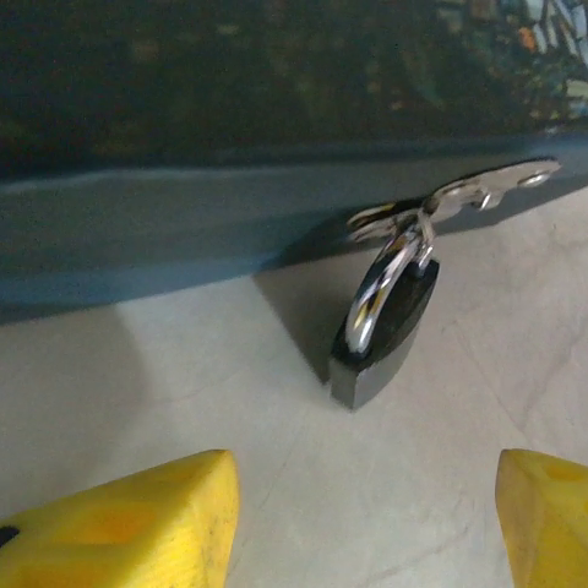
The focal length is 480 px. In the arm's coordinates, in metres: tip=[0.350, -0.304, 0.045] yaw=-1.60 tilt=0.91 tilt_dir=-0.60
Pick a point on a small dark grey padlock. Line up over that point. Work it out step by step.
Small dark grey padlock: pixel (374, 339)
Spot straight below the gripper: (308, 469)
Error right in the image ≈ -0.002 m
Error up in the image ≈ 0.026 m
Image right, in the arm's axes = (cos(yaw), sin(yaw)) = (cos(-1.60), sin(-1.60)) = (-0.029, -1.000)
Image up, in the arm's axes = (-sin(yaw), cos(yaw)) = (1.000, -0.029)
Move = error right × image right + error up × image up = -0.002 × (-0.029, -1.000) + 0.026 × (1.000, -0.029) = (0.026, 0.001) m
New position = tip + move = (0.350, -0.304) + (0.026, 0.001) = (0.376, -0.303) m
Distance to move = √(0.026² + 0.001²) = 0.026 m
Already lined up (within 0.02 m)? 0.026 ≥ 0.02, so no
